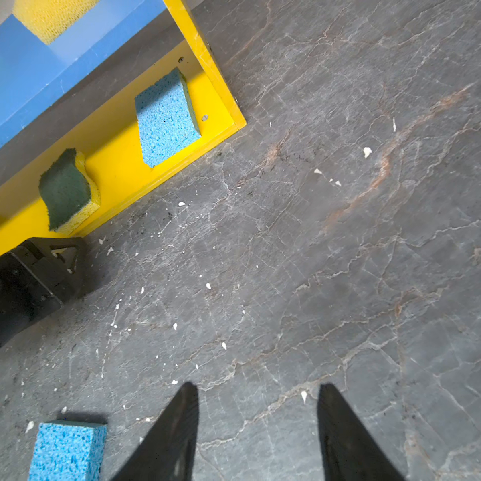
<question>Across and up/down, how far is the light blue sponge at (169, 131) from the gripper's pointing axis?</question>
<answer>Left: 4.5 inches, then up: 2.1 inches.</answer>
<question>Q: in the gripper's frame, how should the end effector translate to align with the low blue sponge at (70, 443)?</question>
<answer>Left: 7.1 inches, then down: 7.3 inches.</answer>
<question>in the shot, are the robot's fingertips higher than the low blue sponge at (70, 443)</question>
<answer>Yep.</answer>
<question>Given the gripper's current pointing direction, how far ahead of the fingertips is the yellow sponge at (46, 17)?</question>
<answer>8.5 inches.</answer>
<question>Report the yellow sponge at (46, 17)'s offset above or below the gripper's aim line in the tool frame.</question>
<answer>Up: 5.7 inches.</answer>
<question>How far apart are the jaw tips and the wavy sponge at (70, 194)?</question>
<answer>14.4 inches.</answer>
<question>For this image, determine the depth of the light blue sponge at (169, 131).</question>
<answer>12.9 inches.</answer>
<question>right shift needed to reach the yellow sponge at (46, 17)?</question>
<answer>Nope.</answer>
